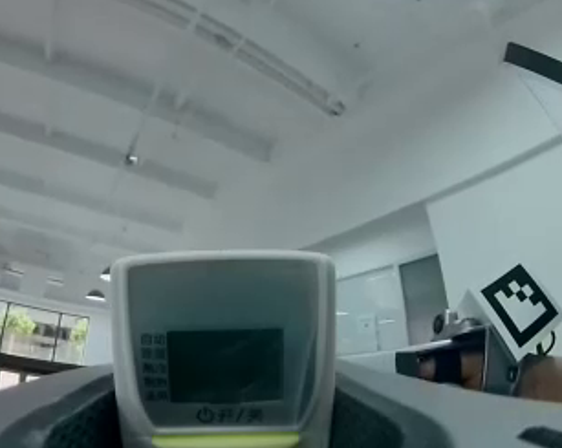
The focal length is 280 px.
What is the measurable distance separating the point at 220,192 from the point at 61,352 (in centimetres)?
669.0

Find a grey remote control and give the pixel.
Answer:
[222,392]

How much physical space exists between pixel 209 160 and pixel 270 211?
56.10 inches

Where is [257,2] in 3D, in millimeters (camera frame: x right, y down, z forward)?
(-127, -1874, 1973)

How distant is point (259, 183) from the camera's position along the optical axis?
405.5 cm

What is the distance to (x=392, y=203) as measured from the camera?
236.2cm

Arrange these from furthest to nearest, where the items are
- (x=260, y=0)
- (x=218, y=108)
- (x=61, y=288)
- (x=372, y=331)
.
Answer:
1. (x=61, y=288)
2. (x=372, y=331)
3. (x=218, y=108)
4. (x=260, y=0)

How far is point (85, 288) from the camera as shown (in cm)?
659.6

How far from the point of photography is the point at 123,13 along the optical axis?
1951 millimetres

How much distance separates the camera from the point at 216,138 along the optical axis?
347.9cm

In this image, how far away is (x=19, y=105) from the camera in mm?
2652

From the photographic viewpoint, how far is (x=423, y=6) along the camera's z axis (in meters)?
2.075

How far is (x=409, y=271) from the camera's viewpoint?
14.045 ft

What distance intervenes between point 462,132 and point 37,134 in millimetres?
5328

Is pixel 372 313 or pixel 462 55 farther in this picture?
pixel 372 313

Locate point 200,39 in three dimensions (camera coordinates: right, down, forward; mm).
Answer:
(-655, -1654, 2105)

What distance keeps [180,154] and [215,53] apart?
192.6 centimetres

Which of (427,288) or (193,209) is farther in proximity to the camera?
(193,209)
